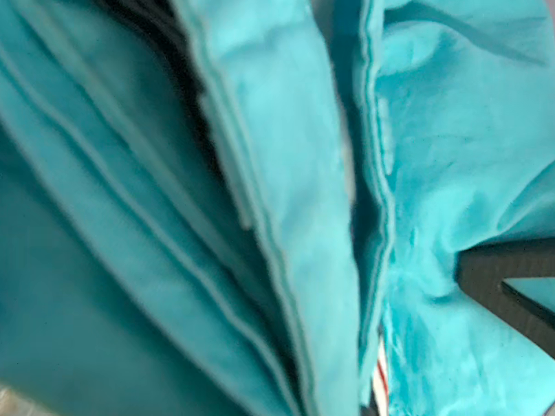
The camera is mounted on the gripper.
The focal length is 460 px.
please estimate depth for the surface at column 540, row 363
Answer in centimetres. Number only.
16.2
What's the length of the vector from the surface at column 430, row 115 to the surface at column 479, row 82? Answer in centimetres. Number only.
1.8
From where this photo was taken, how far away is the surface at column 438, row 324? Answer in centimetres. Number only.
15.6
